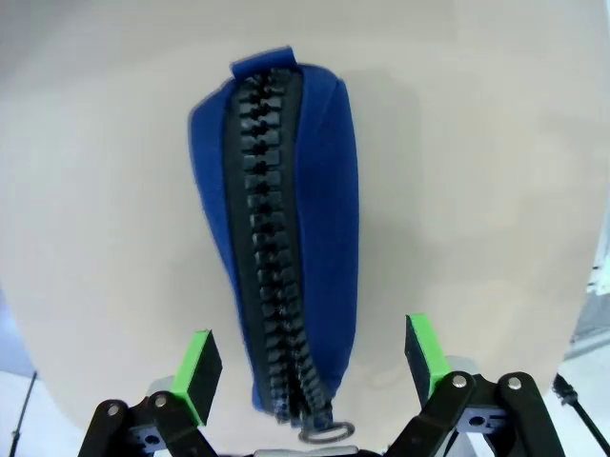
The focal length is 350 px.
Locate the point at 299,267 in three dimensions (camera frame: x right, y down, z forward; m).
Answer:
(-0.003, 0.015, 0.150)

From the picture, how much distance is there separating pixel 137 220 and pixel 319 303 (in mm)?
155

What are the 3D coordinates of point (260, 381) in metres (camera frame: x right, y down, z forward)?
(-0.024, 0.078, 0.170)

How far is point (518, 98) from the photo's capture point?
0.708ft

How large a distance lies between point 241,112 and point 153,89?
11.7 centimetres

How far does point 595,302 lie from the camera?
124.4cm

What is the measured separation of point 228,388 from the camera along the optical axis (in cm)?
28.8

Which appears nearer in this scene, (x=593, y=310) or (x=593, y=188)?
(x=593, y=188)

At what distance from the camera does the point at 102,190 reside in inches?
8.98

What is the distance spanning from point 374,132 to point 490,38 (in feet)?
0.397

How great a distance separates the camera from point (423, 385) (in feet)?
0.359

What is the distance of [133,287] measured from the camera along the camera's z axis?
25.4 cm

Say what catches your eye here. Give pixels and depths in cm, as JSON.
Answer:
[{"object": "navy pouch", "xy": [286, 220], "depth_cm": 14.1}]

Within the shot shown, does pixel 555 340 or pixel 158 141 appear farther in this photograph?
pixel 555 340

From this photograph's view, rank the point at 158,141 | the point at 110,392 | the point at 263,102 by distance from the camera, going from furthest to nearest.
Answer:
the point at 110,392, the point at 158,141, the point at 263,102

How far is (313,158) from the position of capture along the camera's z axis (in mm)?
147

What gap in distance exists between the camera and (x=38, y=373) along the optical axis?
0.946 ft

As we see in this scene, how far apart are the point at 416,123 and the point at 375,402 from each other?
0.828 ft
